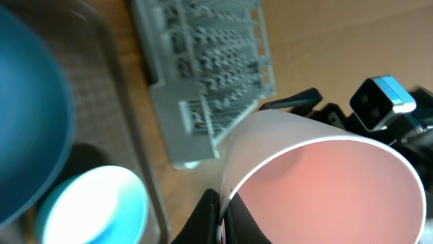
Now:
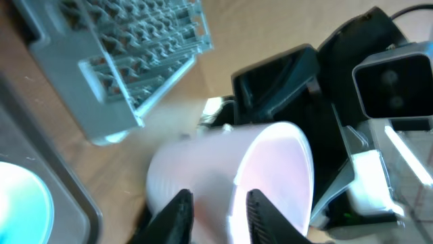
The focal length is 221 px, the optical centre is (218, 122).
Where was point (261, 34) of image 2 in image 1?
[324, 85]
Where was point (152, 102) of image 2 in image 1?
[220, 137]
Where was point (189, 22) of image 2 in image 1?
[257, 70]
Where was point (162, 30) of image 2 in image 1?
[234, 77]
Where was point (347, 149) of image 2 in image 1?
moved
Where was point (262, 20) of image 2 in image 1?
[326, 73]
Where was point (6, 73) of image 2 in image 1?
[133, 105]
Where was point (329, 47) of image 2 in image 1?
moved
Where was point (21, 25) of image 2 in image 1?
[147, 72]
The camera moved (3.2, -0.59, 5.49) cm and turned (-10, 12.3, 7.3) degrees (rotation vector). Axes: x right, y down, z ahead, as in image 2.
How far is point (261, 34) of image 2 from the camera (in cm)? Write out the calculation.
Match in image 1: (324, 85)
Lens distortion: small
Without the rotation = (324, 85) rotated by (10, -12.3, -7.3) degrees = (266, 38)
Disparity in x = 266 - 261 = 5 px, too small to triangulate
Estimated depth ≈ 77.6 cm
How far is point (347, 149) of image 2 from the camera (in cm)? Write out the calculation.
Match in image 1: it moved, so can't triangulate
Estimated depth ≈ 17.0 cm
